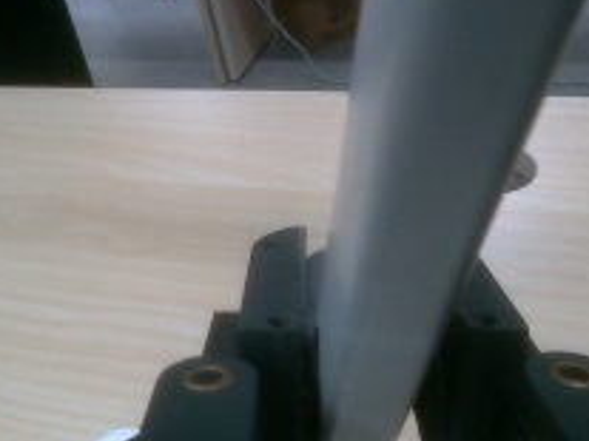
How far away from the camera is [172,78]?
192.3 cm

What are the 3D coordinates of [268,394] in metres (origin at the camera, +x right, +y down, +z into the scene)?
(-0.003, 0.021, 0.076)

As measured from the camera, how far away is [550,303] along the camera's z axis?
290mm

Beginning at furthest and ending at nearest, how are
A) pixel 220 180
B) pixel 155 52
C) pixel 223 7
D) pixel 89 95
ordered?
pixel 155 52, pixel 223 7, pixel 89 95, pixel 220 180

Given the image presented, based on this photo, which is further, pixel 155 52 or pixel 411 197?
pixel 155 52

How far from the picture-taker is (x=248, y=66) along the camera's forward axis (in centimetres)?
189.2

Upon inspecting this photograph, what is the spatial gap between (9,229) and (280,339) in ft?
1.222

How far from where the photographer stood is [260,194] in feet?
1.268

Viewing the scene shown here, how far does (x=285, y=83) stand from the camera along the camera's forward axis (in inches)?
70.43

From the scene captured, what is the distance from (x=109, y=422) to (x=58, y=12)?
1310mm

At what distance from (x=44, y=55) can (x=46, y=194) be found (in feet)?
3.528

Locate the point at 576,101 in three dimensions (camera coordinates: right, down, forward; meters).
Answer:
(0.189, -0.080, 0.414)

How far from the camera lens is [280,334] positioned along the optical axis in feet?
0.248

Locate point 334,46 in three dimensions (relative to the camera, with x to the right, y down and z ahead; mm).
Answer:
(124, -533, 1915)

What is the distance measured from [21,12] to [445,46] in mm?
1441

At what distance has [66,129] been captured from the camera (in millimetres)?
488

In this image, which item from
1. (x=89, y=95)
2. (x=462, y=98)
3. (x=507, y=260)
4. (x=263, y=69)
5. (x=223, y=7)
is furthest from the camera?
(x=263, y=69)

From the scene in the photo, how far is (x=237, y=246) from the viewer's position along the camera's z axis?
0.355m

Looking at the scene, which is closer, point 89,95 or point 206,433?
point 206,433

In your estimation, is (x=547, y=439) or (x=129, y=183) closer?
(x=547, y=439)

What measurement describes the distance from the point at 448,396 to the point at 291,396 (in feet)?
0.065

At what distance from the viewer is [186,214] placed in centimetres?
38.3

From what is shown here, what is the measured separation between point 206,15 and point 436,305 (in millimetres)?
1745
